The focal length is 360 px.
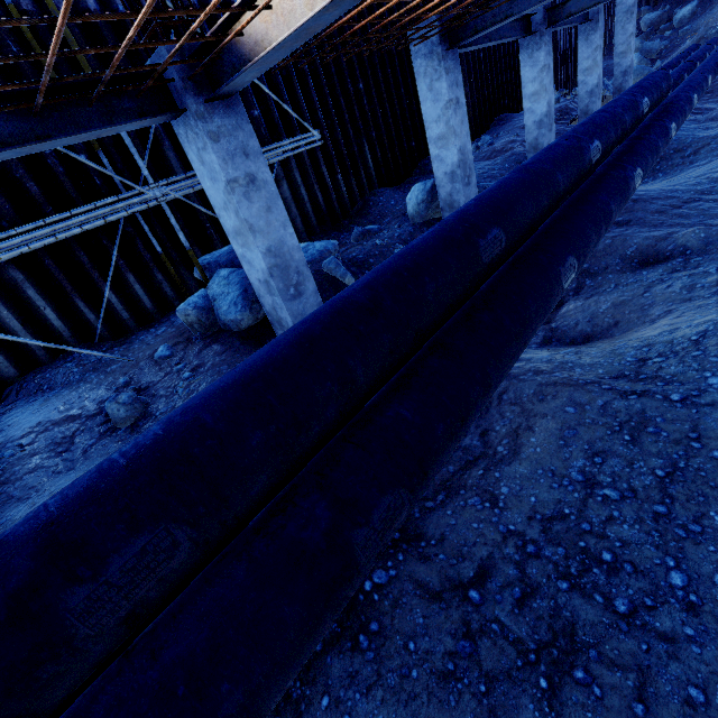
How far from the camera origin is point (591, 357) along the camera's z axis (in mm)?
4273

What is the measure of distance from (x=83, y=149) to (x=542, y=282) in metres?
8.00

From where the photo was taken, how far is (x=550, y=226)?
4.14m

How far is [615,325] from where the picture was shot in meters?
5.63

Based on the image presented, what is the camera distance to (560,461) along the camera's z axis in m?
2.97

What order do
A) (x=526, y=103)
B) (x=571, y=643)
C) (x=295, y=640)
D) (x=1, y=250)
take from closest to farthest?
(x=295, y=640) < (x=571, y=643) < (x=1, y=250) < (x=526, y=103)

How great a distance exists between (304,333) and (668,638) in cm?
263

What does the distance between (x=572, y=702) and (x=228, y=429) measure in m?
2.27

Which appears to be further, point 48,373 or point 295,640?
point 48,373

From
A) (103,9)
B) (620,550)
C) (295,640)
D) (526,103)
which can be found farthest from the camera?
(526,103)

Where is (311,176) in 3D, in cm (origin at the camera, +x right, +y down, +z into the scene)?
(-133, -507, 999)

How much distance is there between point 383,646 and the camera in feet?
7.13

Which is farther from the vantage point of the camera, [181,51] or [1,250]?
[1,250]

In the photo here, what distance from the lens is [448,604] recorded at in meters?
2.30

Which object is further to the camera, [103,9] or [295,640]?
[103,9]

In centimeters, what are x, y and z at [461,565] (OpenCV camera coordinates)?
(71, 143, 248)

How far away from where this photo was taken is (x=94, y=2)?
632cm

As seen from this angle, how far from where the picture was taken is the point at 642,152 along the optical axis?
5824mm

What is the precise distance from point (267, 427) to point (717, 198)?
1089 cm

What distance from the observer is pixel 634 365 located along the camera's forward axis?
3.82 meters

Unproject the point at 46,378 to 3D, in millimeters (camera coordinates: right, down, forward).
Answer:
(-5426, 341, 6234)

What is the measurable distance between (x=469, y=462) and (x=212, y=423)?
2.47m

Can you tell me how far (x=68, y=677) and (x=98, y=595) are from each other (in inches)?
11.7
